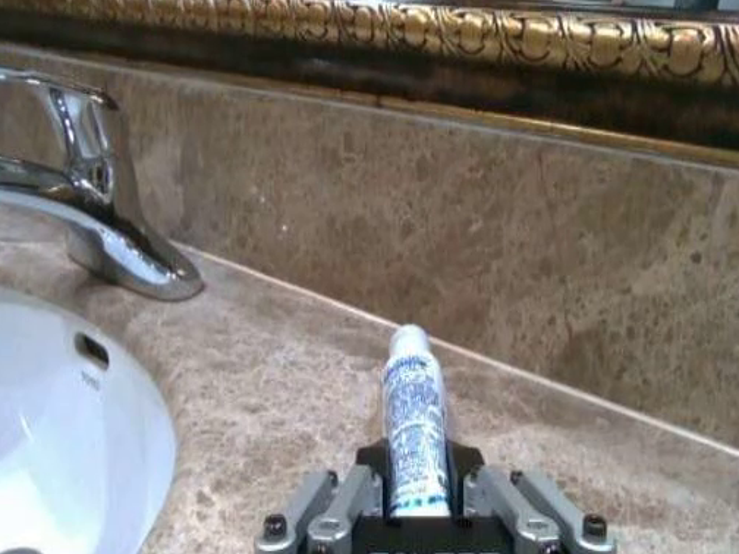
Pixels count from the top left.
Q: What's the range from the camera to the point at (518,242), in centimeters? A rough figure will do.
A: The depth is 32 cm.
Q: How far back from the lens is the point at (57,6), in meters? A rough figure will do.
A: It's 0.50 m away.
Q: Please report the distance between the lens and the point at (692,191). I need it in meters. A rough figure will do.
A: It's 0.26 m away.
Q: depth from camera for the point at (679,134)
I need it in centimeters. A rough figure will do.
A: 26 cm or so.
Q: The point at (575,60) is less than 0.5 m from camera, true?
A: yes
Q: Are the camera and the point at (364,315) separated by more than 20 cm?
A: yes
